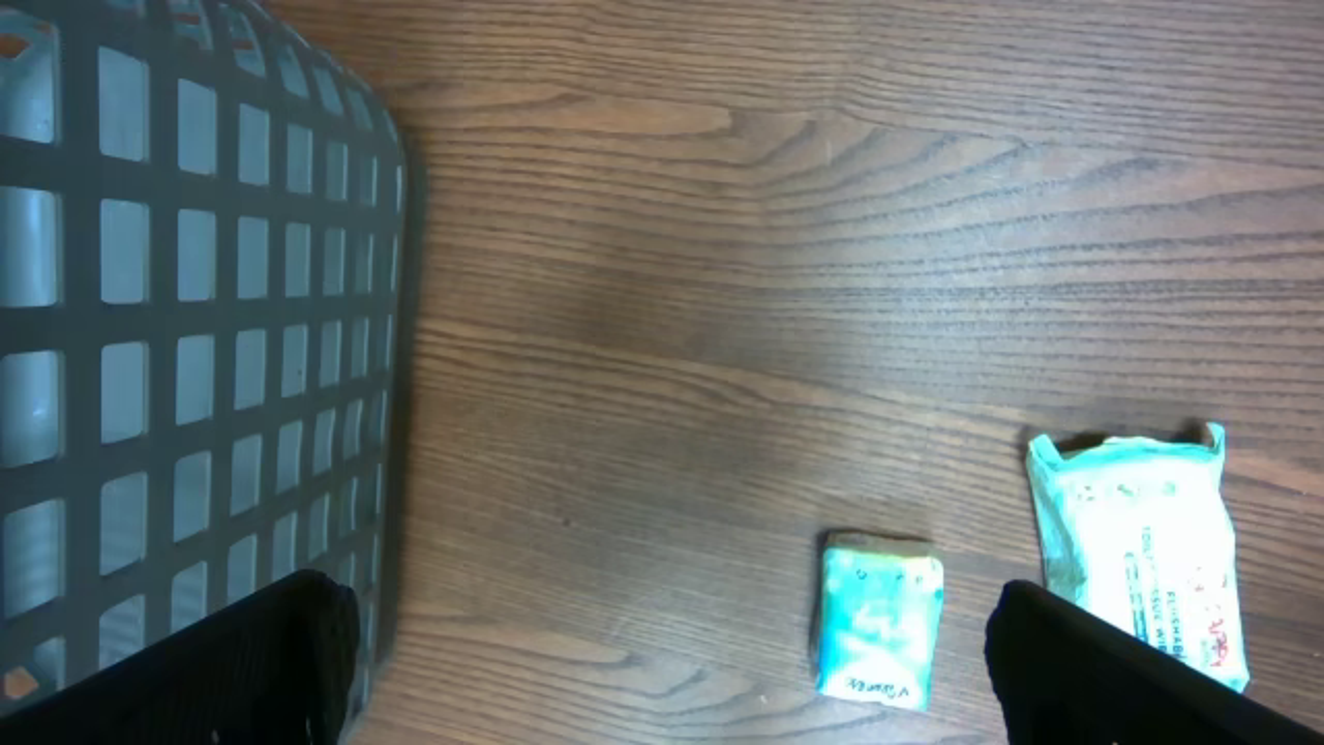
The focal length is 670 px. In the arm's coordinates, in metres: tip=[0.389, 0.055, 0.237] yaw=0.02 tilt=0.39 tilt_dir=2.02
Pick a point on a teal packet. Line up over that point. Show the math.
Teal packet: at (880, 603)
Going straight down, the gripper lands at: (746, 395)
Offset right in the picture ≈ 0.064 m
Offset up in the picture ≈ -0.089 m
Picture right, in the arm's axes = (cos(yaw), sin(yaw)) = (cos(0.02), sin(0.02)) = (1.000, 0.020)
Picture up, in the arm's axes = (-sin(yaw), cos(yaw)) = (-0.020, 1.000)
Move = offset right × picture right + offset up × picture up = 0.064 × (1.000, 0.020) + (-0.089) × (-0.020, 1.000) = (0.066, -0.088) m
Target = tip + move = (0.389, 0.055) + (0.066, -0.088) = (0.455, -0.033) m
Distance to move = √(0.066² + (-0.088)²) = 0.110 m
Lined up already (within 0.02 m)? 0.110 ≥ 0.02, so no
